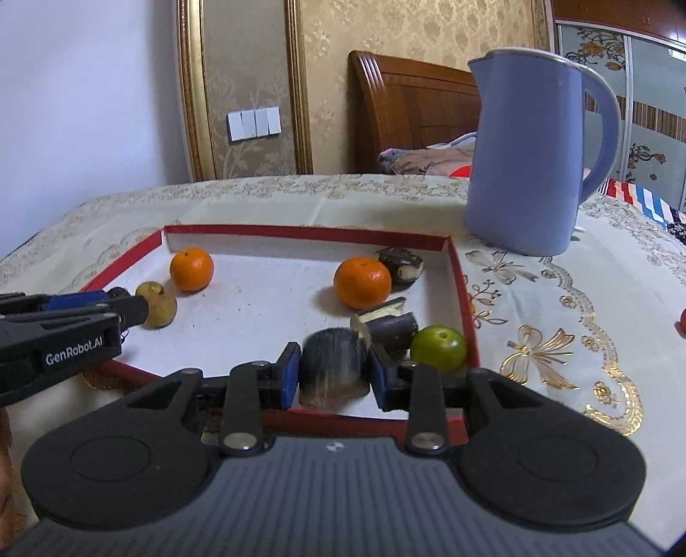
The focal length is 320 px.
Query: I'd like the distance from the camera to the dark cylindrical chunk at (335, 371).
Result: Close to 11.7 cm.
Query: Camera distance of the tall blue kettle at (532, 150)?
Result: It's roughly 27.1 cm from the lens.
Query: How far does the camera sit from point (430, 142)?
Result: Point (430, 142) sits about 125.8 cm away.
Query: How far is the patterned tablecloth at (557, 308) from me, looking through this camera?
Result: It's 22.6 cm away.
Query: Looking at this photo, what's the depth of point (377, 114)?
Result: About 106.2 cm from the camera.
